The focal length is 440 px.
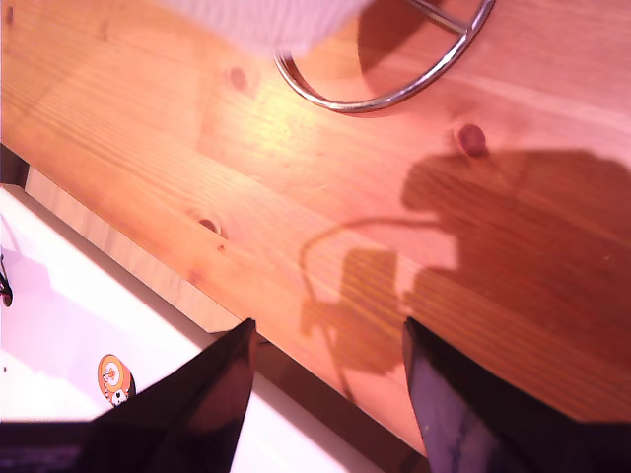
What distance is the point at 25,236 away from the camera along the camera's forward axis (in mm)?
425

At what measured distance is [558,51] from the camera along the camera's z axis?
19.2cm

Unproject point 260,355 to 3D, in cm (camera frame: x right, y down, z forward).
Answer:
(-3.9, 7.3, 28.2)

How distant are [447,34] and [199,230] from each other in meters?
0.19

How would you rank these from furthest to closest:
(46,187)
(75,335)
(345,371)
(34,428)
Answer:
(46,187)
(75,335)
(345,371)
(34,428)

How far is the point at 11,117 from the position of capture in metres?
0.45

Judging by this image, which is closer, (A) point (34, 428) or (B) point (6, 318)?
(A) point (34, 428)

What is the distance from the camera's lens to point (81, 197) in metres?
0.39

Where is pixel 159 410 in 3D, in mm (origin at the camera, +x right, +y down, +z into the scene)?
(-30, 31, 82)

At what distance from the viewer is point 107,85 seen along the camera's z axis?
0.36 meters

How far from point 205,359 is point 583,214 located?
0.16 m

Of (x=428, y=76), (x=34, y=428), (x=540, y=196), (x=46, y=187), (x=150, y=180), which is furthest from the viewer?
(x=46, y=187)

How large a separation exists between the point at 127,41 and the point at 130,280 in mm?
186

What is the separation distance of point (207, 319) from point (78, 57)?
0.859 ft

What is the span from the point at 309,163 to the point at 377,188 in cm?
4.7

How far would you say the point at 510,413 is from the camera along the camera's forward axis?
8.1 cm

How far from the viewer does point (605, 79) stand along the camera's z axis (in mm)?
182

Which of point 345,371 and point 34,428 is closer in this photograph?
point 34,428

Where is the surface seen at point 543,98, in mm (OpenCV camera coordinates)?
(96, -61, 195)

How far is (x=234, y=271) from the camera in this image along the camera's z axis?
290 mm

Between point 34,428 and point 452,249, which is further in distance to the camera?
point 452,249

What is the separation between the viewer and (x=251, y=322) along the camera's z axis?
125 mm
